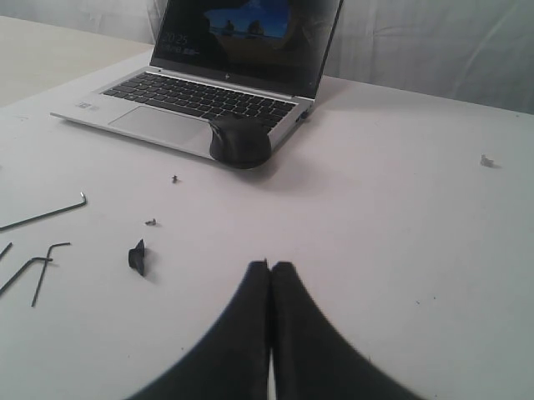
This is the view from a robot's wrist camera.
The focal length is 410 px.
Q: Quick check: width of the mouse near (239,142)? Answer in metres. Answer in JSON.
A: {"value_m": 0.065}
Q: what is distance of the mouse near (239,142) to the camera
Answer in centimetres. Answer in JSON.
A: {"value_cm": 44.1}
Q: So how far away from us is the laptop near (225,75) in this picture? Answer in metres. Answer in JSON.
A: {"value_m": 0.647}
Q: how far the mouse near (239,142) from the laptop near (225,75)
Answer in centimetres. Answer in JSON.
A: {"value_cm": 24.3}
